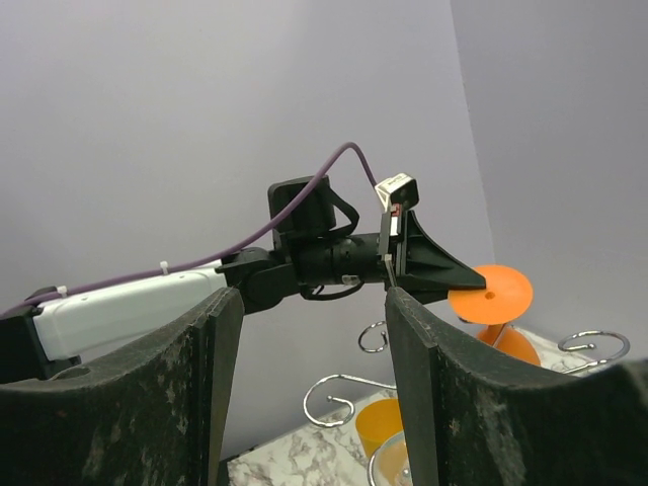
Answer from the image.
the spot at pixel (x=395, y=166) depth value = 81.2 cm
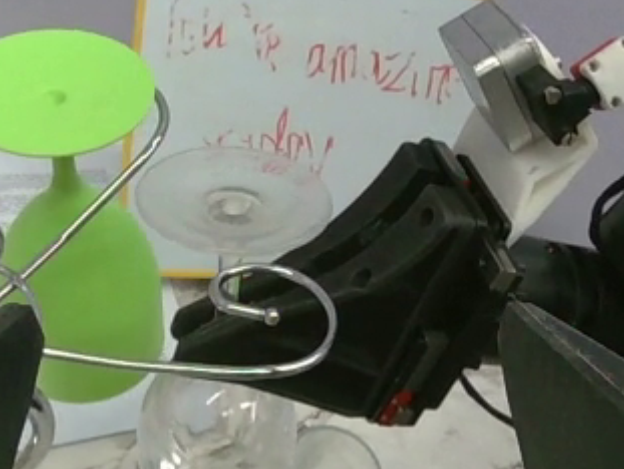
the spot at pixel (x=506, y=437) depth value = 72.0 cm
